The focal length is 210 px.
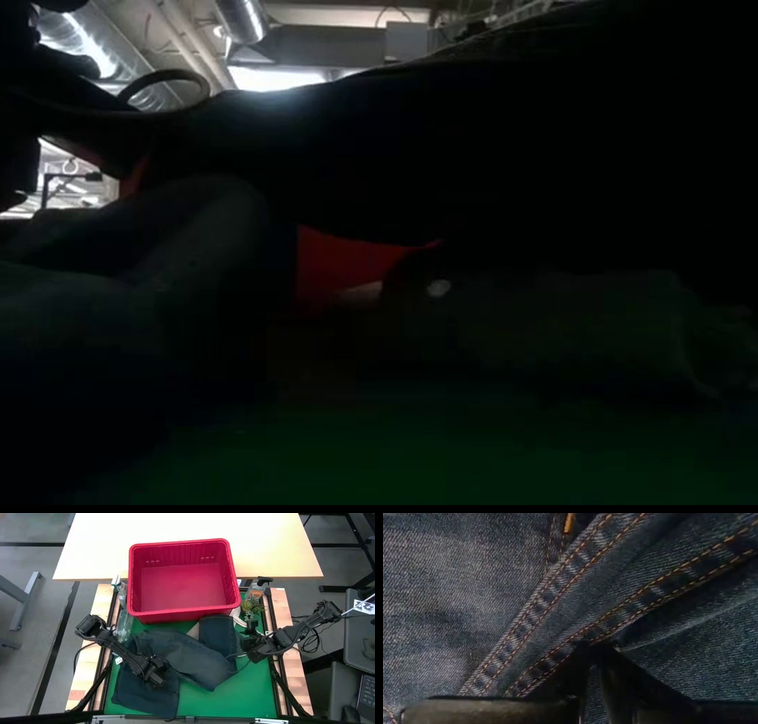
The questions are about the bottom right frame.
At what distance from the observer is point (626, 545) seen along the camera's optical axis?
0.294 ft

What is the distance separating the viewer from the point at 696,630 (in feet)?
0.346

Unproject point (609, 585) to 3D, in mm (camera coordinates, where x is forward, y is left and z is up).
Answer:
(97, -18, 15)

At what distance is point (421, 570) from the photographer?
0.306 ft

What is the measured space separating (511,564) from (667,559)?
0.068 m

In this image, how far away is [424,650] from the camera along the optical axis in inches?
4.06

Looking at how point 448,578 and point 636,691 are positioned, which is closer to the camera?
point 636,691

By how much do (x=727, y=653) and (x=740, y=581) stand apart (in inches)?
1.51

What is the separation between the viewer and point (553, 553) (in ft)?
0.329

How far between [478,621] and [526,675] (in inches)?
1.41

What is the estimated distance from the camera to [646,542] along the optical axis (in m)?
0.090

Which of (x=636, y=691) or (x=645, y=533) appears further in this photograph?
(x=645, y=533)

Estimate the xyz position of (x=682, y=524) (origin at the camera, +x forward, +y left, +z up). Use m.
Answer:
(0.086, -0.045, 0.038)

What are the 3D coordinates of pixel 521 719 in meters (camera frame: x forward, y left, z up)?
(0.036, 0.008, -0.017)

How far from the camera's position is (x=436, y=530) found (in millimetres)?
89

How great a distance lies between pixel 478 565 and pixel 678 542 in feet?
0.287

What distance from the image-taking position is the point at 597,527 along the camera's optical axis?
8.8cm

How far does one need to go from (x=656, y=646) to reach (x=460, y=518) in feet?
0.348

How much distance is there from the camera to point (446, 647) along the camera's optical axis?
0.105m

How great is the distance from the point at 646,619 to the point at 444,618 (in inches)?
3.75
